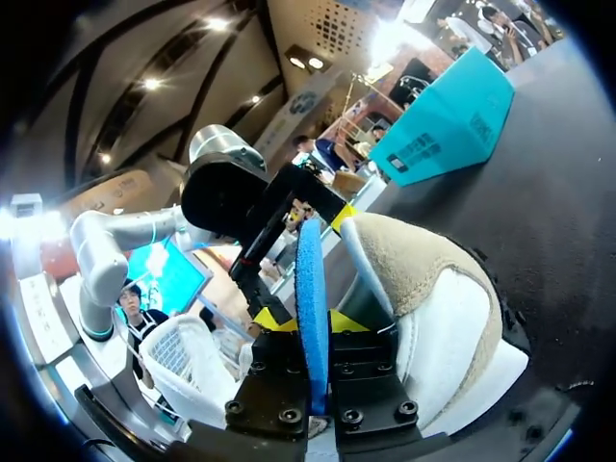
camera-to-spot at (370, 220) distance = 87mm
depth of the spot at (377, 333) = 83mm
the spot at (293, 77) distance to camera = 5106mm
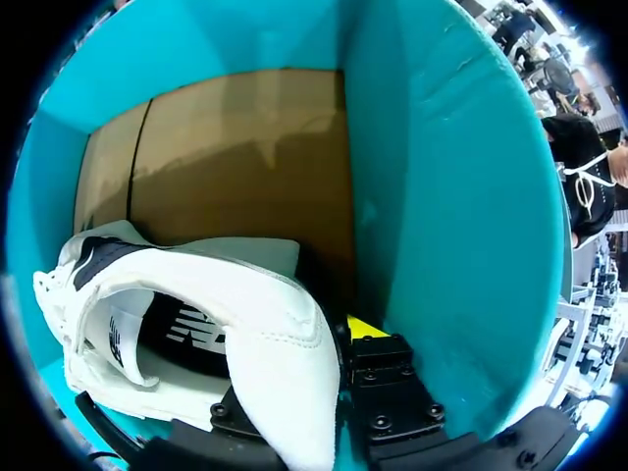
camera-to-spot at (366, 264) distance = 137mm
depth of the spot at (352, 271) = 153mm
the spot at (303, 225) distance to camera = 148mm
